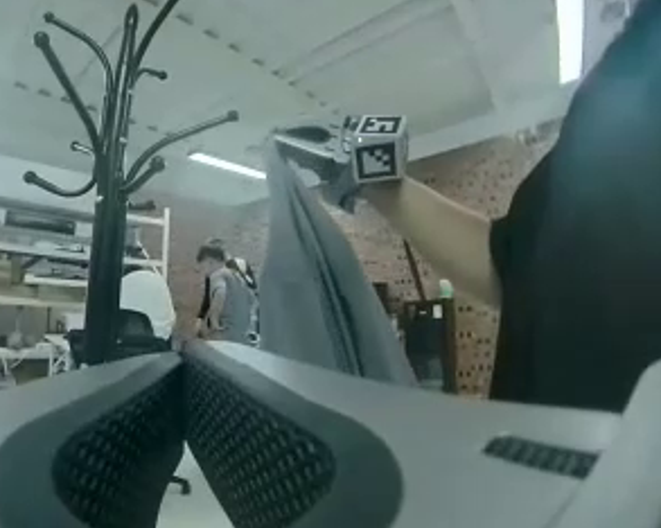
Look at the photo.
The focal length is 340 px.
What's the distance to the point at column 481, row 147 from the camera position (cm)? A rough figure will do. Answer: roughly 349 cm
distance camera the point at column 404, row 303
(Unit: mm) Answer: roughly 3596 mm
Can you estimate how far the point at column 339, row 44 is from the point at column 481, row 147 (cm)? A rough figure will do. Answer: roughly 192 cm
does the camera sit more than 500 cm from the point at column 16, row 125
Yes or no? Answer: no
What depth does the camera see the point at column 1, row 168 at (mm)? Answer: roughly 2810 mm
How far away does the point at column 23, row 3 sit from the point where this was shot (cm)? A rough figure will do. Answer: roughly 105 cm
